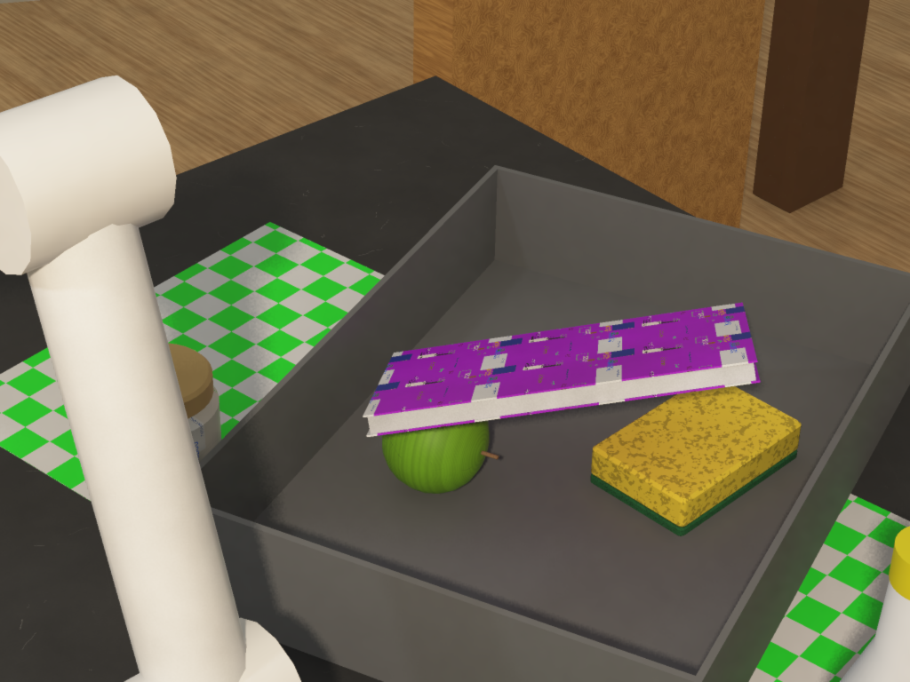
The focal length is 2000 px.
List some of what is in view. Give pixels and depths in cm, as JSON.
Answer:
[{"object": "book", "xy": [564, 369], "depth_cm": 108.6}]

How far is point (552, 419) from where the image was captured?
48.60 inches

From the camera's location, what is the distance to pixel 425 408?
1.057 meters

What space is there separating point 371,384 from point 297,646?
231mm

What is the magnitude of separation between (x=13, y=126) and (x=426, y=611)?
1.166ft

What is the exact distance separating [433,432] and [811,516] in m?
0.215

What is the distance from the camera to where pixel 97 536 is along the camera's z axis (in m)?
1.141

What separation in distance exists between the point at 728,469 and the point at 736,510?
0.028m

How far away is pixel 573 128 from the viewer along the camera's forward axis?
2.387 meters

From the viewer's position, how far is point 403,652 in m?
1.029

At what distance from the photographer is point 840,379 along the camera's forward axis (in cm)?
127.4

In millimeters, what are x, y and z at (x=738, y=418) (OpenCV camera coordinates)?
(169, 46, 1193)

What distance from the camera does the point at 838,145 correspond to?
9.352ft

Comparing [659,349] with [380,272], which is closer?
[659,349]

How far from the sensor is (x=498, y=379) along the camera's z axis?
1.089 meters

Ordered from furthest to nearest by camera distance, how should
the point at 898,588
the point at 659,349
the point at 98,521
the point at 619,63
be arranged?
the point at 619,63 → the point at 659,349 → the point at 98,521 → the point at 898,588

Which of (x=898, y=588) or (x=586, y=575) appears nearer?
(x=898, y=588)

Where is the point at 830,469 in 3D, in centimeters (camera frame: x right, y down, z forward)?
(20.6, 7.1, 110.2)
